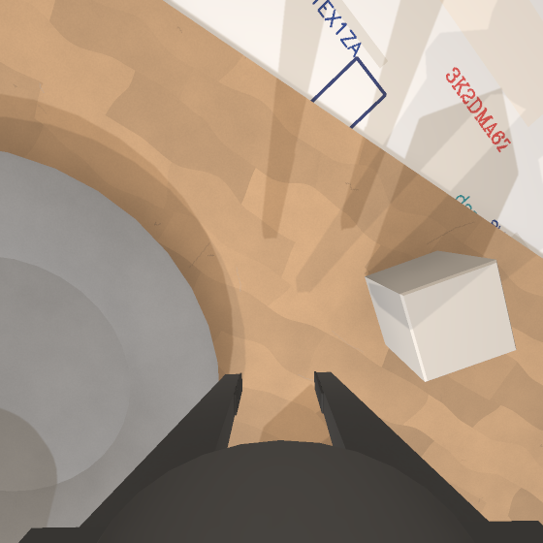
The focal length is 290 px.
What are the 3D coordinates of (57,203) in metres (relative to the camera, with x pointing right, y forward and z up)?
(-0.101, 0.139, 0.032)

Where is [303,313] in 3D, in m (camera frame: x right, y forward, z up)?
(0.018, 0.166, -0.024)

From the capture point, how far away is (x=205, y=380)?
156 millimetres

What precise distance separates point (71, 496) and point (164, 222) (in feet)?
0.555

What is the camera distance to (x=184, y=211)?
0.155m

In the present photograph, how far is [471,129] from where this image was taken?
156mm

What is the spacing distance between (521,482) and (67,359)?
0.292 m

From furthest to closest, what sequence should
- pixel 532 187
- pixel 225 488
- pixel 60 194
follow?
1. pixel 532 187
2. pixel 60 194
3. pixel 225 488

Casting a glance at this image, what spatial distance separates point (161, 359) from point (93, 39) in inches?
6.33

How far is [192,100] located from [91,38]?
0.176ft

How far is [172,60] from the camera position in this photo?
0.143 m

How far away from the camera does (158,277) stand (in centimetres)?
14.6

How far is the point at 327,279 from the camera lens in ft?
0.538

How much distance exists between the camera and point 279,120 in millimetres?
149

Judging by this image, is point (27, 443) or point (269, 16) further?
point (27, 443)

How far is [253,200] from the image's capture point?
0.155 m

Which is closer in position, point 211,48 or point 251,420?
point 211,48
